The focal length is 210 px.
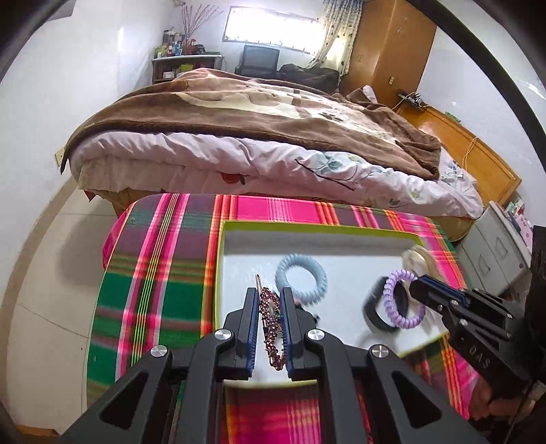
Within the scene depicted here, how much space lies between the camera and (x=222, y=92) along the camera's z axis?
2.243 ft

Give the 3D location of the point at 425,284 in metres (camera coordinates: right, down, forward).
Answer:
(0.133, 0.039, 0.141)

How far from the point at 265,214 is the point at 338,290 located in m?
0.13

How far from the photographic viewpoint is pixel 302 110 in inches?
34.20

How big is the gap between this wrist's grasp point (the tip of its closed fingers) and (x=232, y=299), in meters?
0.07

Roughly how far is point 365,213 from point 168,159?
1.534 ft

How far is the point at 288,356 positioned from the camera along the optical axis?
0.07 m

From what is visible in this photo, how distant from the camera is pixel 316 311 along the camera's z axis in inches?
7.58

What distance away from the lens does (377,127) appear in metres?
1.14

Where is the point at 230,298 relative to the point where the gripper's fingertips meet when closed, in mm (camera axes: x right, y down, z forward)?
(-37, 20, 56)

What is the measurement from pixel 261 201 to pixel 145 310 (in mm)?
200

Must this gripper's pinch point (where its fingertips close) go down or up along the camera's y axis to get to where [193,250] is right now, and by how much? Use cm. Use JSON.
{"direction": "up", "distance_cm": 2.3}

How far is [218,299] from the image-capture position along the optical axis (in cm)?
15.8

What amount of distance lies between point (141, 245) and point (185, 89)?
852mm

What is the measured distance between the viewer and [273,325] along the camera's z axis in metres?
0.12

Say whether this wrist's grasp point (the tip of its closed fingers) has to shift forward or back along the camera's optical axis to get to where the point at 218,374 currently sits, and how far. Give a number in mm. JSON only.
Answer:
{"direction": "back", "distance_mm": 68}

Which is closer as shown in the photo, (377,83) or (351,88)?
(377,83)

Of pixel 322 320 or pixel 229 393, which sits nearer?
pixel 229 393

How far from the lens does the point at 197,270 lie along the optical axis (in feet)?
0.66

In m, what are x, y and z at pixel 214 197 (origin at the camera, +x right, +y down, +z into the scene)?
(-0.075, -0.056, 0.272)

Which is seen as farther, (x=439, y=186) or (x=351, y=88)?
(x=351, y=88)

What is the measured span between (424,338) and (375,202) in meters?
0.49

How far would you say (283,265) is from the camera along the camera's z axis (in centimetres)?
21.5

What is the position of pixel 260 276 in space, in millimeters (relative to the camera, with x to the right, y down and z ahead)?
(-10, 38, 209)

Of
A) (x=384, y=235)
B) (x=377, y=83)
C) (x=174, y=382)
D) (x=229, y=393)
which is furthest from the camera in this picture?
(x=377, y=83)

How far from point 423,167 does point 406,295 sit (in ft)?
3.12

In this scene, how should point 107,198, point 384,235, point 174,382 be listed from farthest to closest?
point 107,198 → point 384,235 → point 174,382
